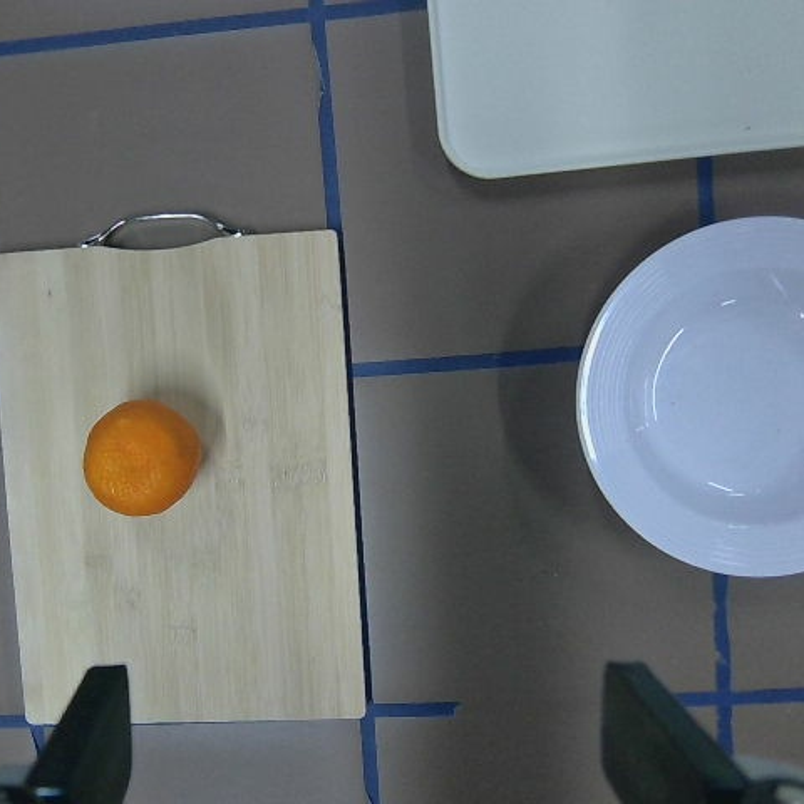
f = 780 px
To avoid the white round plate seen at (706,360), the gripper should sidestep left.
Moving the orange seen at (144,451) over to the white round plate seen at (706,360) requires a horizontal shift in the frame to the right.
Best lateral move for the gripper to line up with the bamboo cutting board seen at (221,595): left.
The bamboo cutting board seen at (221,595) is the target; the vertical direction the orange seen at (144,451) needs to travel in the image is down.
